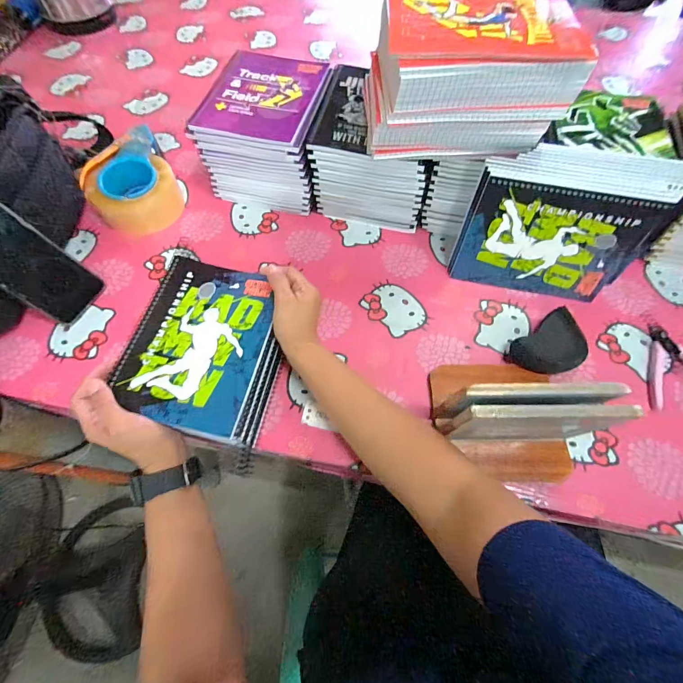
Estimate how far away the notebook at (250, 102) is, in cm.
49.1
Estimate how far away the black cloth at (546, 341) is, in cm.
43.0
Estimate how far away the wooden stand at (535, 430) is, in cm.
34.7
